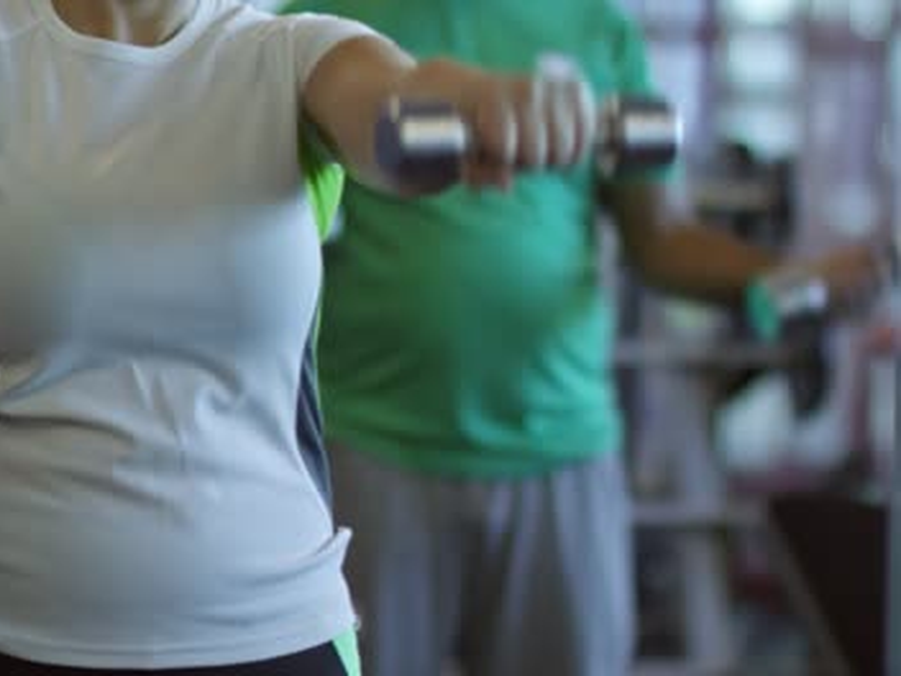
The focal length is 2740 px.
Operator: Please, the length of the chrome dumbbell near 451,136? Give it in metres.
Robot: 0.18 m
